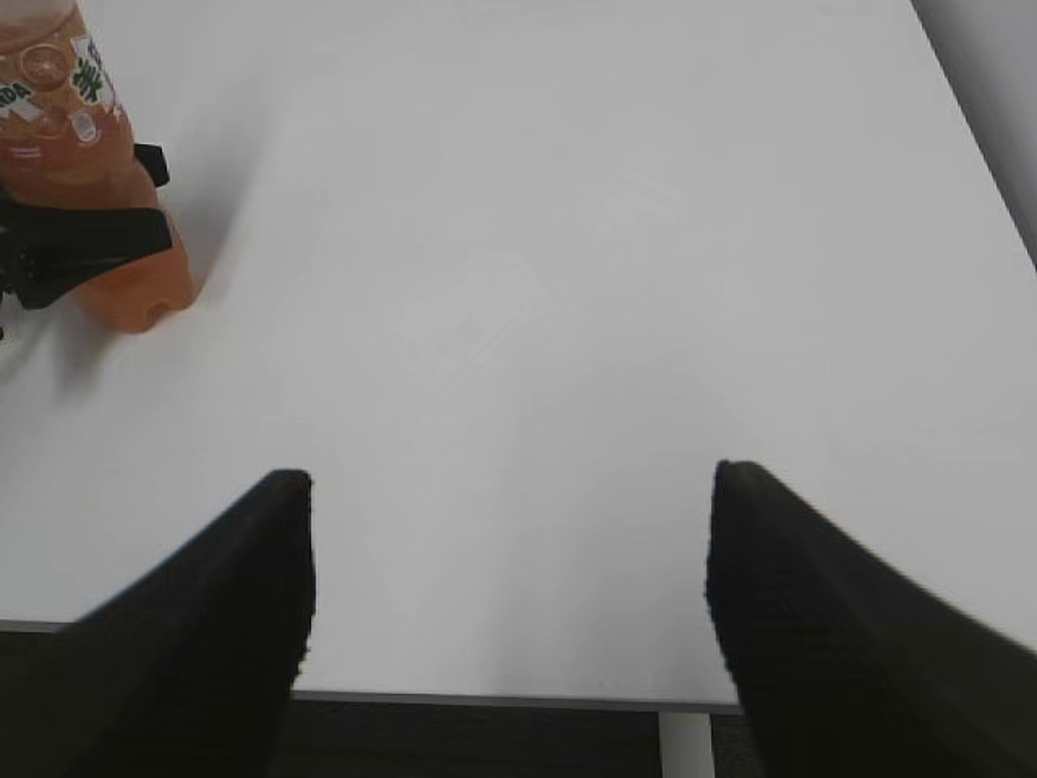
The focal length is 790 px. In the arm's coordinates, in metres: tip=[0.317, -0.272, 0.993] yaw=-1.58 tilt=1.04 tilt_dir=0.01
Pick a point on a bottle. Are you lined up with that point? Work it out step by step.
Bottle: at (81, 180)
Going straight down, the gripper lands at: (522, 768)
Gap right in the image: about -0.191 m
Gap up in the image: about 0.224 m
Image right, in the arm's axes = (cos(yaw), sin(yaw)) = (cos(-1.58), sin(-1.58)) = (-0.009, -1.000)
Image up, in the arm's axes = (-sin(yaw), cos(yaw)) = (1.000, -0.009)
Move = gap right * image right + gap up * image up = -0.191 * (-0.009, -1.000) + 0.224 * (1.000, -0.009) = (0.226, 0.189) m
Goal = tip + move = (0.317, -0.272) + (0.226, 0.189) = (0.543, -0.083) m
Length of the move = sqrt(0.226^2 + 0.189^2) = 0.295 m
Lined up (within 0.02 m)? 0.295 >= 0.02, so no
